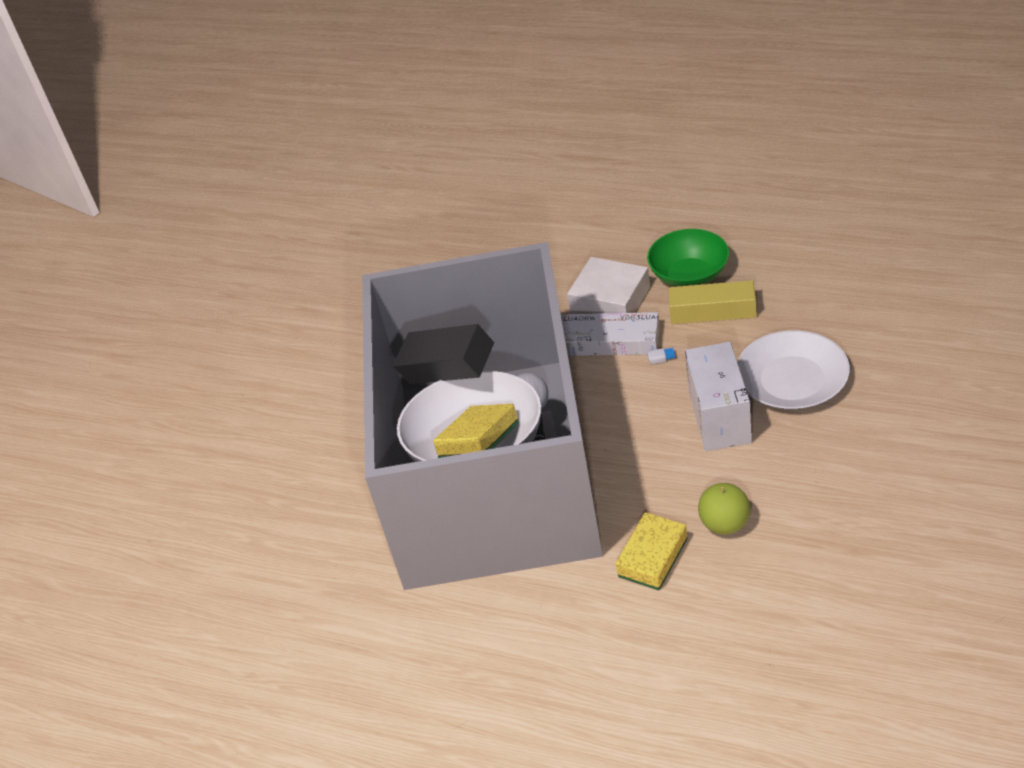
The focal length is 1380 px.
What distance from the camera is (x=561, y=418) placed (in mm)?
1947

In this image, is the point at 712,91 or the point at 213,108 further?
the point at 213,108

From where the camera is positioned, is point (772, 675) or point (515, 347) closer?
point (772, 675)

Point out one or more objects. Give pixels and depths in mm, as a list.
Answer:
- block (444, 354): 1781 mm
- plate (793, 369): 1943 mm

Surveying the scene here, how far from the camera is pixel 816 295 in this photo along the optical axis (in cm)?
205.0

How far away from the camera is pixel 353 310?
2.19m

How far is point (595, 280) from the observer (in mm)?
2090

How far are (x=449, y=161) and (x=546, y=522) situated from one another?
94.3 centimetres

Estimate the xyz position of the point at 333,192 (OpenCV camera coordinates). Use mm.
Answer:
(-316, -339, 2433)

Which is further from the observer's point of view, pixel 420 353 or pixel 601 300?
pixel 601 300

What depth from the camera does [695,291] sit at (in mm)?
2042

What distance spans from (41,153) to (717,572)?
57.77 inches

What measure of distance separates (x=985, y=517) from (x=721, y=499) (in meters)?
0.33

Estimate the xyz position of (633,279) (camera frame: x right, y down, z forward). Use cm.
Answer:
(18.3, -15.8, 207.8)

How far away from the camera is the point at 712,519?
1.73 metres

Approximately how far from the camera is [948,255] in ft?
6.78

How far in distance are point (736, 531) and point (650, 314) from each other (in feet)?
1.37

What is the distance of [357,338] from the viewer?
214.3cm
